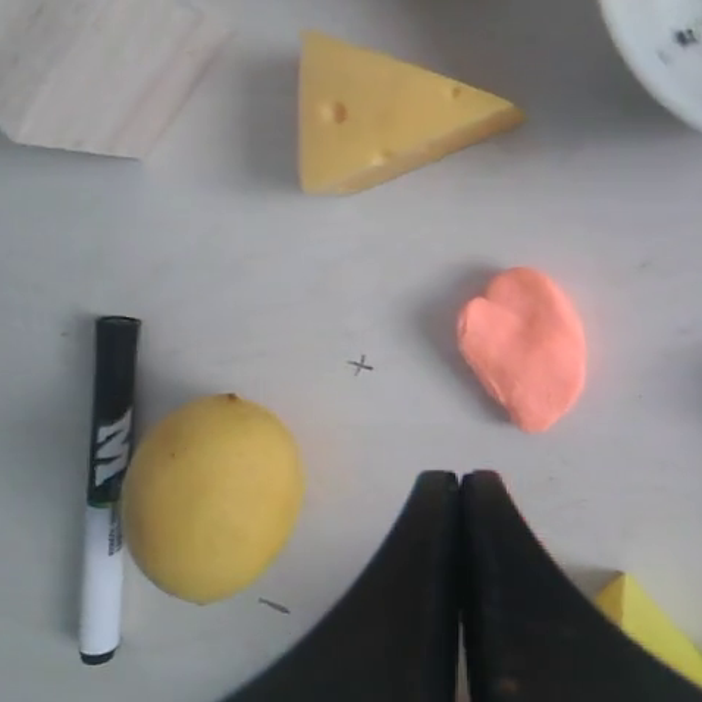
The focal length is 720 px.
Question: Determine the left-right offset of the cheese wedge at (x=378, y=116) from the fingertips. Use inches.
Answer: 1 inch to the left

Question: Which way, up or down in its own camera frame, should the end effector shift to point directly at the cheese wedge at (x=378, y=116)?
Answer: up

Question: From the camera, how far is the cheese wedge at (x=378, y=116)? Use inches.
Answer: 9 inches

